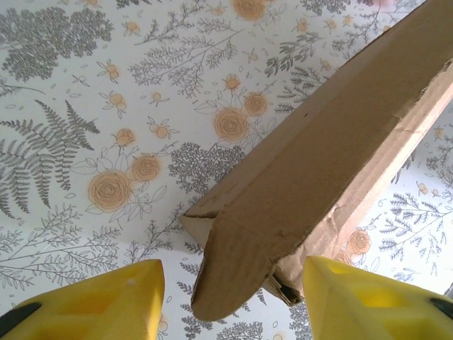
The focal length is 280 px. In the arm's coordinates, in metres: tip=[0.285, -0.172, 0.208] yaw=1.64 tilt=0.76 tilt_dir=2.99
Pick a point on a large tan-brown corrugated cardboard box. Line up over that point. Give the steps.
Large tan-brown corrugated cardboard box: at (397, 86)
Going straight down, the gripper lands at: (229, 270)
Gap right in the picture ≈ 0.082 m
Gap up in the picture ≈ 0.082 m
Picture right, in the arm's axes = (cos(yaw), sin(yaw)) = (cos(1.64), sin(1.64)) = (-0.069, 0.998)
Picture up, in the arm's axes = (-sin(yaw), cos(yaw)) = (-0.998, -0.069)
Move = gap right × picture right + gap up × picture up = 0.082 × (-0.069, 0.998) + 0.082 × (-0.998, -0.069) = (-0.087, 0.076) m
Goal = tip + move = (0.285, -0.172) + (-0.087, 0.076) = (0.198, -0.096) m
Length of the move = √((-0.087)² + 0.076²) = 0.116 m
Lined up before the move (within 0.02 m)? 0.116 ≥ 0.02, so no
